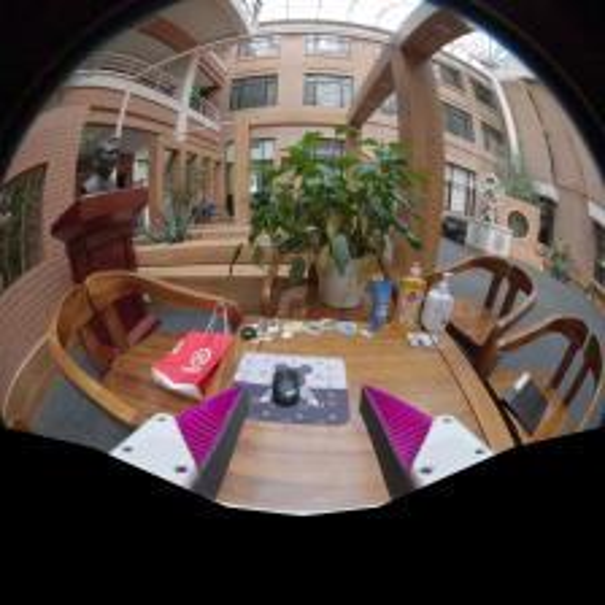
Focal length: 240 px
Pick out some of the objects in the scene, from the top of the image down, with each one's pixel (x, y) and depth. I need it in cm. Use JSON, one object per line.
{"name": "blue tube", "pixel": [382, 290], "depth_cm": 65.9}
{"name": "orange bottle", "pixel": [411, 290], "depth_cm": 63.7}
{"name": "white pump bottle", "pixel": [438, 306], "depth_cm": 65.3}
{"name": "wooden chair", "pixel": [282, 309], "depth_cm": 118.8}
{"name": "wooden chair", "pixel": [474, 325], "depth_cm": 104.2}
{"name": "black computer mouse", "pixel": [249, 333], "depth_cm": 65.0}
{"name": "red paper bag", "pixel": [193, 363], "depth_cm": 73.7}
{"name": "black computer mouse", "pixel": [284, 382], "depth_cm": 46.3}
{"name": "gray mouse pad", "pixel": [325, 395], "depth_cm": 47.3}

